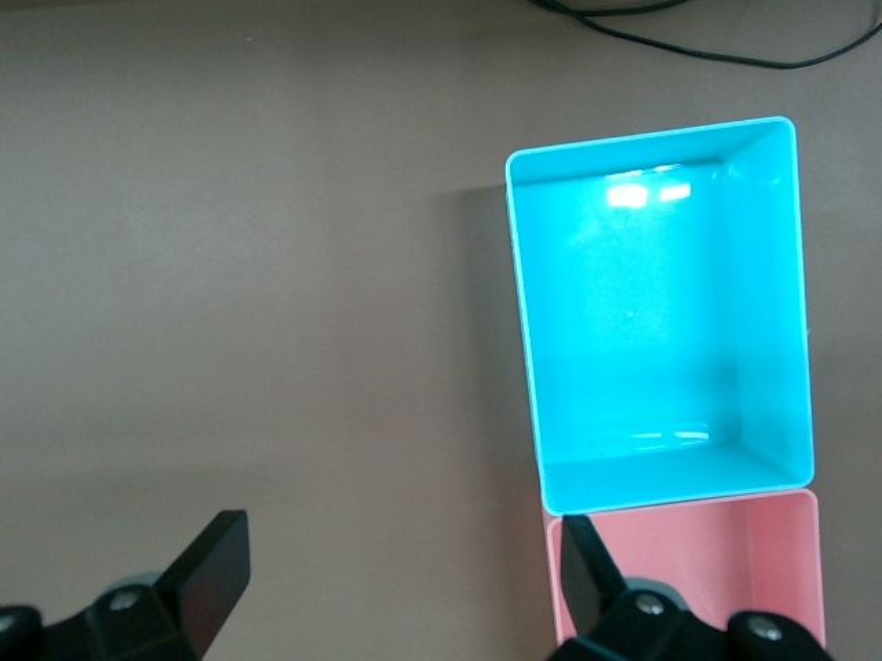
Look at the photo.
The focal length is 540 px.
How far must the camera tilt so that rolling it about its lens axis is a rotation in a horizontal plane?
6°

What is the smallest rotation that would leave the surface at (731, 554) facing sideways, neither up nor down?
89°

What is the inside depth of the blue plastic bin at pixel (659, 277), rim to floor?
9.6 cm

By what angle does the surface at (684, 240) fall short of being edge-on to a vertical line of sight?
90°

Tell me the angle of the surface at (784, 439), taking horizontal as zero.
87°

